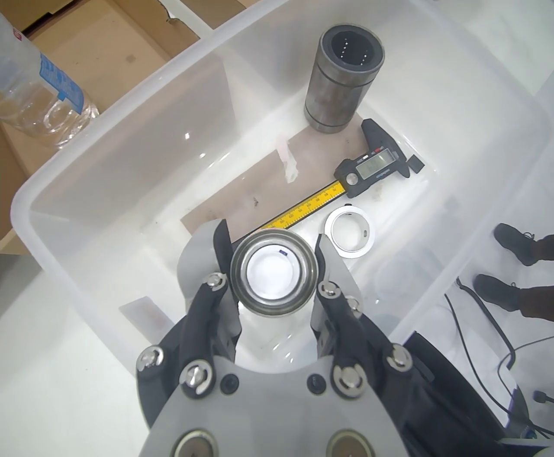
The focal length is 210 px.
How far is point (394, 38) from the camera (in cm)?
23.5
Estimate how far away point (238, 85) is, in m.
0.162
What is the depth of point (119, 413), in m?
0.176
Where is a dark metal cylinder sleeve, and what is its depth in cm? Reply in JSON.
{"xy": [342, 78], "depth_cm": 15.2}
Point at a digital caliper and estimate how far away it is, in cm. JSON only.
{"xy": [368, 166], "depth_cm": 19.4}
